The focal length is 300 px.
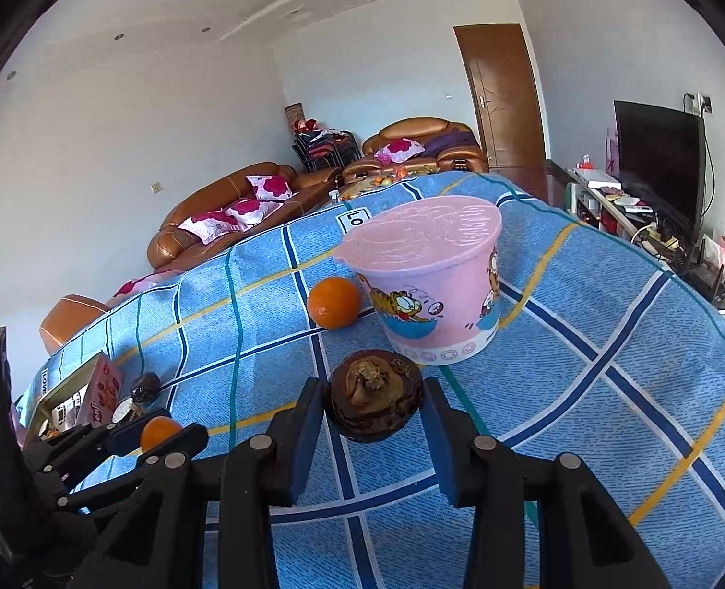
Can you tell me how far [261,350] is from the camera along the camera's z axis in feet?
0.82

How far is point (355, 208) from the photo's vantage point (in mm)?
327

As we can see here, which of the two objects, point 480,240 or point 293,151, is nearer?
point 480,240

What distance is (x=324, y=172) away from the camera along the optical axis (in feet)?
10.50

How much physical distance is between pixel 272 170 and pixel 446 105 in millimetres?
2323

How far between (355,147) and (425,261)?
404.5 cm

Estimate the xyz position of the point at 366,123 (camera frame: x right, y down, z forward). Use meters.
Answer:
(0.047, -2.335, 3.543)

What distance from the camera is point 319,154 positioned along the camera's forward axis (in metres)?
3.44

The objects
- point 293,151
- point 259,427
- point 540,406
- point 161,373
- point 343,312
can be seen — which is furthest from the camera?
point 293,151

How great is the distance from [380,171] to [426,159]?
50.4 centimetres

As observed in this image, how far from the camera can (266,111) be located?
3.30 meters

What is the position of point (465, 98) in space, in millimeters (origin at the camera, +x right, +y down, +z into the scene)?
(1285, -2534, 2998)

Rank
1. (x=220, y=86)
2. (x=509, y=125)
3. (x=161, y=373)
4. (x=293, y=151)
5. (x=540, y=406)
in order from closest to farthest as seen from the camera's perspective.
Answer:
(x=540, y=406), (x=161, y=373), (x=220, y=86), (x=509, y=125), (x=293, y=151)

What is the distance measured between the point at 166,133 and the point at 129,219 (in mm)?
960

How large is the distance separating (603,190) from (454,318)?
1.69 metres

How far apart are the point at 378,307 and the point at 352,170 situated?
319.0 centimetres

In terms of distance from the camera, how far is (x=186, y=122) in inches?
89.86

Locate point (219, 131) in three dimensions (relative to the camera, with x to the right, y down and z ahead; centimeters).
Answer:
(-161.2, -185.5, 268.0)

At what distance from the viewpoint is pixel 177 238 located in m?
2.02

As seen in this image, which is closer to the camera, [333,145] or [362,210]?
[362,210]

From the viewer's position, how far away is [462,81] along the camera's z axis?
2875 millimetres

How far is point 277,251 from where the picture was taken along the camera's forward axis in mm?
314

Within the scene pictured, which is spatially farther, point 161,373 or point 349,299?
point 161,373
